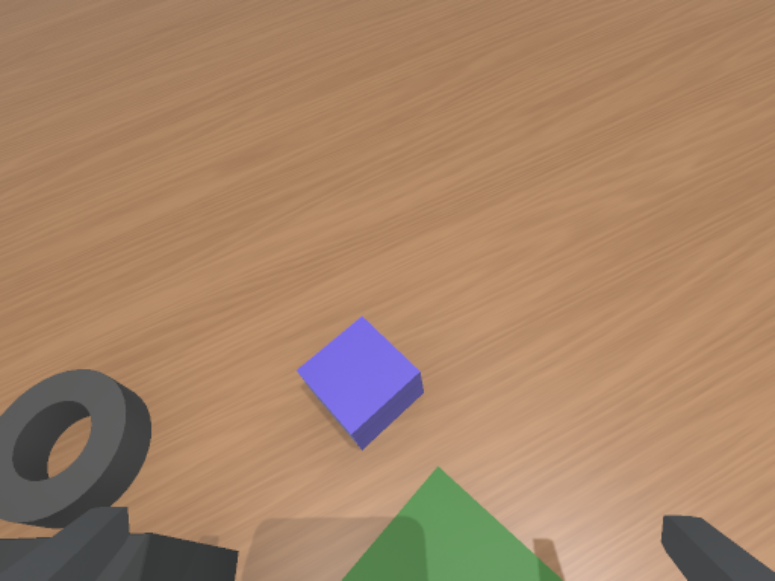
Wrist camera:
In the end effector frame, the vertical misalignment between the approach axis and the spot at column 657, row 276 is 3.4 centimetres up.
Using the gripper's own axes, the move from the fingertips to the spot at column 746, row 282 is 15.5 centimetres to the right, 3.3 centimetres up and 12.3 centimetres forward.
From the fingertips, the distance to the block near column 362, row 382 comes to 8.9 centimetres.
